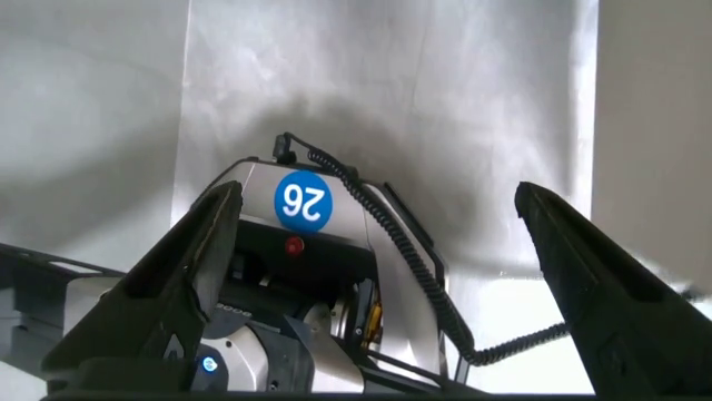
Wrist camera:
Prompt: How far is the point at (83, 37) from where the picture was taken? Tell me briefly.
Response: About 0.63 meters.

Prompt: camera to the point at (387, 329) distance pls
Tell me briefly.
Response: About 0.54 meters.

Prompt: How far is it from the point at (497, 301) over to the point at (83, 37)? Tell me briefly.
Response: Looks like 0.92 meters.

Prompt: Depth of the point at (47, 78) from the viewer? Tell me briefly.
Response: Estimated at 0.60 meters.

Prompt: Measure how far the point at (387, 329) and the point at (18, 175) are from each other. Tell me briefly.
Response: Close to 0.66 meters.

Prompt: Is the point at (524, 45) less than 1 meter away from where the picture was taken? True or false?
Response: true

